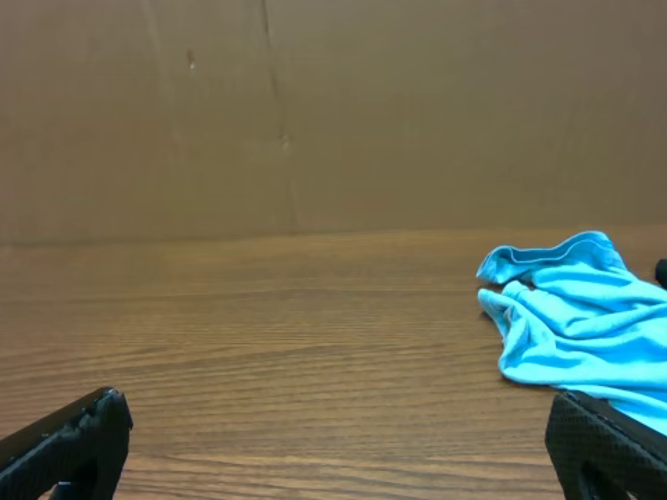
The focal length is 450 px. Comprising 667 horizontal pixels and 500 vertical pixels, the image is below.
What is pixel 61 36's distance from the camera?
1.826 feet

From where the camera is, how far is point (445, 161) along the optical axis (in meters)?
0.58

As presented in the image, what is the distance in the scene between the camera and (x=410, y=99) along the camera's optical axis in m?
0.56

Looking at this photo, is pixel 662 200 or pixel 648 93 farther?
pixel 662 200

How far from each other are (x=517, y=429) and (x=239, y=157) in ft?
1.52

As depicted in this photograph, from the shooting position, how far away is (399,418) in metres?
0.33

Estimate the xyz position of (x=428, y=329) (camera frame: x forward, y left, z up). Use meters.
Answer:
(0.419, -0.089, -0.074)

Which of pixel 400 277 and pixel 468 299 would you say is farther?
pixel 400 277

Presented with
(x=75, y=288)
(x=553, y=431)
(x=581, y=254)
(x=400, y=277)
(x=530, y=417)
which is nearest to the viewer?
(x=553, y=431)

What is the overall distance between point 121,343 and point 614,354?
0.43 meters

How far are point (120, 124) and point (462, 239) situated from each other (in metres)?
0.48

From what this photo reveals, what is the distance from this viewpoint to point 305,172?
60.8 cm

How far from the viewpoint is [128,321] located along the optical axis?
477 millimetres

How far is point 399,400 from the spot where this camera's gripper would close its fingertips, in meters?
0.27

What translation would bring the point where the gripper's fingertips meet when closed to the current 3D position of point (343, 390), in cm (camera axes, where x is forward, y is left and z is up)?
(26.3, -0.8, -7.7)

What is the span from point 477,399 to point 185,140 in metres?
0.48

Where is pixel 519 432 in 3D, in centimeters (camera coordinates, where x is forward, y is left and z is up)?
(30.5, -12.7, -12.5)

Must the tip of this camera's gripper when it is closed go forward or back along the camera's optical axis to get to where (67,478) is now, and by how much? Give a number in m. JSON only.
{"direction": "back", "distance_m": 0.019}

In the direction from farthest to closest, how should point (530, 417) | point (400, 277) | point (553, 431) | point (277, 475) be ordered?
point (400, 277)
point (530, 417)
point (277, 475)
point (553, 431)

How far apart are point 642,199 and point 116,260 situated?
708 millimetres

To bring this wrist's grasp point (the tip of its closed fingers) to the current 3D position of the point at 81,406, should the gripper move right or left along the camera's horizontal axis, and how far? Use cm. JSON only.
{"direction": "left", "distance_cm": 4.6}

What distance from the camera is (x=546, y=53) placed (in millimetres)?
519

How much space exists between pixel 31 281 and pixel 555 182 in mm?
693

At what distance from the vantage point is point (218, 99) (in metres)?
0.57

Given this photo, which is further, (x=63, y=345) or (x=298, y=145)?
(x=298, y=145)

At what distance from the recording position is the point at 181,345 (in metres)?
0.43

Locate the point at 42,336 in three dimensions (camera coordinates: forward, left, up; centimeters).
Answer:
(46.4, 29.9, -8.9)
